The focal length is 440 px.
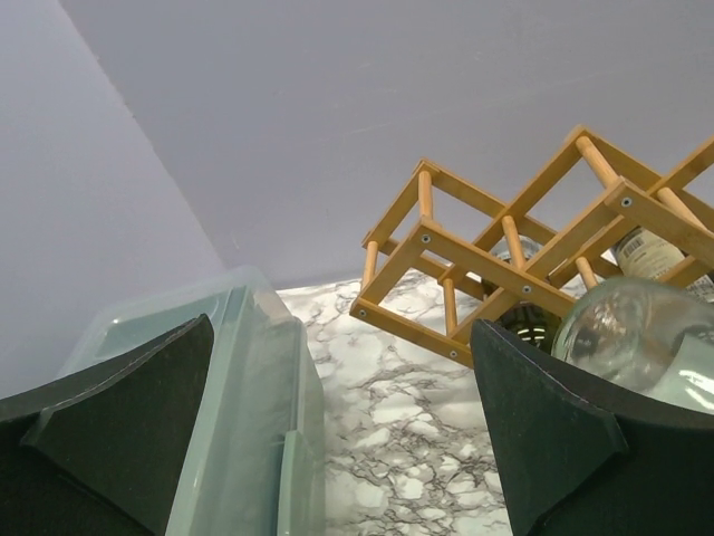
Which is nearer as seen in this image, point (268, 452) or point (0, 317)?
point (268, 452)

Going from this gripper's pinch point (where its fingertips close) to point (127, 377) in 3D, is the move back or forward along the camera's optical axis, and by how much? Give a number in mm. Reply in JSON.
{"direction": "back", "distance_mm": 54}

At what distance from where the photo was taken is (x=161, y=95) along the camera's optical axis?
59.3 cm

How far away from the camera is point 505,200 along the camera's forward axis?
627 mm

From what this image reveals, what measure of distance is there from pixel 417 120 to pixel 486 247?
7.96 inches

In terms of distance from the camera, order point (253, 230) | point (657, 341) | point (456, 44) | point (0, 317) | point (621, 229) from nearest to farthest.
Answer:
point (657, 341) → point (0, 317) → point (621, 229) → point (456, 44) → point (253, 230)

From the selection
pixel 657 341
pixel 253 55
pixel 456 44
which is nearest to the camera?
pixel 657 341

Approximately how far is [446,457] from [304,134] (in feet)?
1.461

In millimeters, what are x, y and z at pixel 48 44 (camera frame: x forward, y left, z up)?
(502, 362, 266)

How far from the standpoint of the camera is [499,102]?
21.45 inches

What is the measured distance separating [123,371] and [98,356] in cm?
35.7

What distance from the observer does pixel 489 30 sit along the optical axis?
1.629 feet

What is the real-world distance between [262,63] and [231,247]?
311mm

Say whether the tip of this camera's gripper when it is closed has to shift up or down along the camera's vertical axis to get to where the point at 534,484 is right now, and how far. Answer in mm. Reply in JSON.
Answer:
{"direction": "down", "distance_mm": 28}

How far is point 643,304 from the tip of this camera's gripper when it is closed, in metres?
0.171

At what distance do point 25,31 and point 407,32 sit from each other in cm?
42.6

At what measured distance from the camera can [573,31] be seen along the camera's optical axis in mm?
485

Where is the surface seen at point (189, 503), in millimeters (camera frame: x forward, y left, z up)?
(260, 103, -138)

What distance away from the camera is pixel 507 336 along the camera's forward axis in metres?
0.124

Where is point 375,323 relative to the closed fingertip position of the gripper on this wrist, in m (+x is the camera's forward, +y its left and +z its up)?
(0.278, -0.021, -0.030)

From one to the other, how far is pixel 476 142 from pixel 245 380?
16.75 inches

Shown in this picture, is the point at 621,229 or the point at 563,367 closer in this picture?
the point at 563,367

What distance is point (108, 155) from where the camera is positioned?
560 millimetres

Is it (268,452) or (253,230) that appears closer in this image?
(268,452)

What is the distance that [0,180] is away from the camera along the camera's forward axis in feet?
1.402

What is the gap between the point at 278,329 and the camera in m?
0.457

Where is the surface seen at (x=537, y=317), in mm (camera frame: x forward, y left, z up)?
(417, -169, -42)
